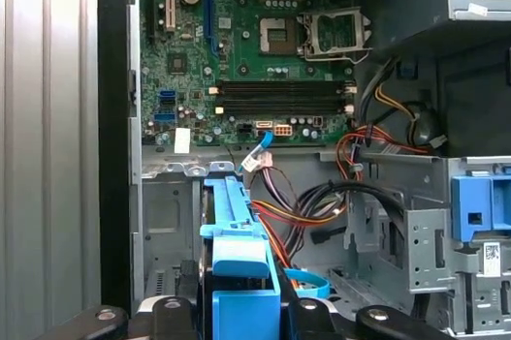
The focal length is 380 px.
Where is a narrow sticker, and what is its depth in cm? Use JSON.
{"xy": [490, 247], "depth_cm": 28.2}
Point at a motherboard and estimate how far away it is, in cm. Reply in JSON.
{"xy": [253, 26], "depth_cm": 42.1}
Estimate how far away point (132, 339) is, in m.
0.099
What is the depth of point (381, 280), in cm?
38.2
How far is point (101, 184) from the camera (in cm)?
24.7
